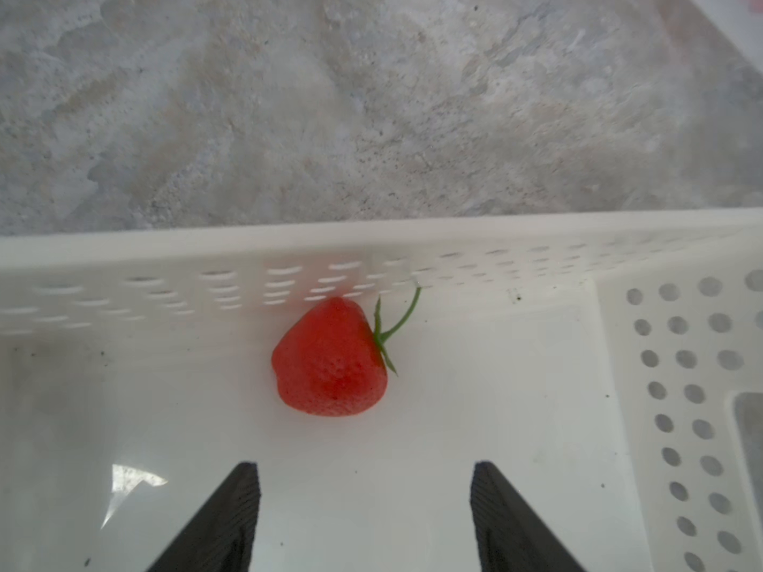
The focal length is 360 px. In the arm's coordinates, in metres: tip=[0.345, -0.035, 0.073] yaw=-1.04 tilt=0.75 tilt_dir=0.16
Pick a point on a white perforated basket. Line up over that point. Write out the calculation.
White perforated basket: pixel (250, 248)
Where the gripper would land: (321, 434)
Error right in the image ≈ -0.033 m
Error up in the image ≈ 0.049 m
Image right, in the arm's axes = (cos(yaw), sin(yaw)) = (cos(-1.04), sin(-1.04)) = (0.506, -0.862)
Image up, in the arm's axes = (-sin(yaw), cos(yaw)) = (0.862, 0.506)
Move = error right × image right + error up × image up = -0.033 × (0.506, -0.862) + 0.049 × (0.862, 0.506) = (0.026, 0.053) m
Target = tip + move = (0.345, -0.035) + (0.026, 0.053) = (0.371, 0.018) m
Distance to move = √(0.026² + 0.053²) = 0.059 m
Lined up before the move (within 0.02 m)? 0.059 ≥ 0.02, so no
